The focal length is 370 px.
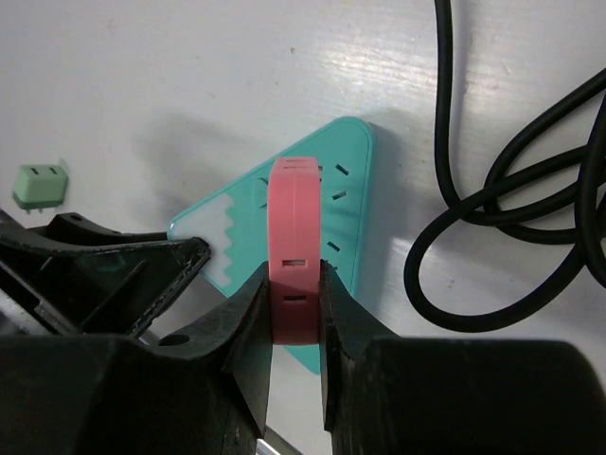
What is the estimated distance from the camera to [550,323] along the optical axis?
18.1 centimetres

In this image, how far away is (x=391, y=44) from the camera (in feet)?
0.661

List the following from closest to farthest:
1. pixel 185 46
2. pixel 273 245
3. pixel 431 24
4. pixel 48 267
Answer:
1. pixel 273 245
2. pixel 431 24
3. pixel 48 267
4. pixel 185 46

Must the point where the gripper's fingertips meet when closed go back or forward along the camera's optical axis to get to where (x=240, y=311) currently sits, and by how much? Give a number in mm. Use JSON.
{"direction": "back", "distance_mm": 55}

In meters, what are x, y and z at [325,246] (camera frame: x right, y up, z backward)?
(0.008, -0.012, -0.204)

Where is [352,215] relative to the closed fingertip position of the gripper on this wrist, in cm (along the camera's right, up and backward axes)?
(2.8, 2.4, -4.8)

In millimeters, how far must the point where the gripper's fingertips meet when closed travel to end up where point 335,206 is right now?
60

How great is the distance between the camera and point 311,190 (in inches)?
4.67

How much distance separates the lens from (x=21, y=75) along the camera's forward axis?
0.437 m

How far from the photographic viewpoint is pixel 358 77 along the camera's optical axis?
0.215 meters

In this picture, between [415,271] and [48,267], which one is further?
[48,267]

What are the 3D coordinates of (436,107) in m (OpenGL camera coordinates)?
(0.062, 0.058, -0.181)

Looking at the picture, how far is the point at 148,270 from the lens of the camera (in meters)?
0.216

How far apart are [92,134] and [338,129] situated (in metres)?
0.303

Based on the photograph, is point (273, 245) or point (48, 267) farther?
point (48, 267)

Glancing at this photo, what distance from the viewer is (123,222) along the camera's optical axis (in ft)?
1.216

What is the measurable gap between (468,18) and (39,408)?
0.700 ft

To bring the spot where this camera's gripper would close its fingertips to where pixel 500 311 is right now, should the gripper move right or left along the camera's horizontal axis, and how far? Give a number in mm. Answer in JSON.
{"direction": "right", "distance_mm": 82}

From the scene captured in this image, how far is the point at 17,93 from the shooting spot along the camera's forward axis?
0.451 metres

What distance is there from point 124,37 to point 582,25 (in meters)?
0.335

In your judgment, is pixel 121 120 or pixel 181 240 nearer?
pixel 181 240

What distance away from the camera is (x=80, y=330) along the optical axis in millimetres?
203

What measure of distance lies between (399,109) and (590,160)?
0.310 feet

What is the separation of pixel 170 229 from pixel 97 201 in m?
0.221

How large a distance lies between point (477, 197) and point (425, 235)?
30 mm

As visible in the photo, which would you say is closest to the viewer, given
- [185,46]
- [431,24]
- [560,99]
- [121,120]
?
[560,99]

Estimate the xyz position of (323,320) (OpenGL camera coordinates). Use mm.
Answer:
(3, -23, -88)
